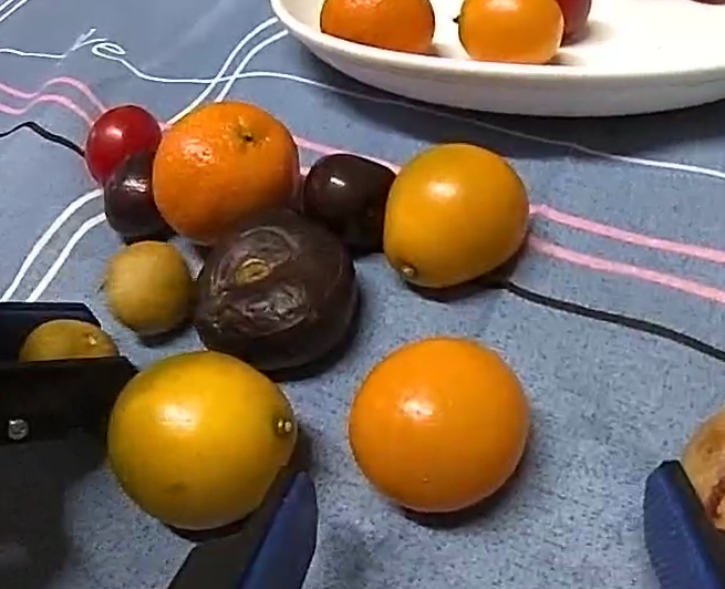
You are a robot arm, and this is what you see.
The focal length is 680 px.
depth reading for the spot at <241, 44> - 31.5 cm
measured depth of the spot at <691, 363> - 15.0 cm
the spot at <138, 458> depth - 13.0 cm
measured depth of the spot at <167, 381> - 13.5 cm
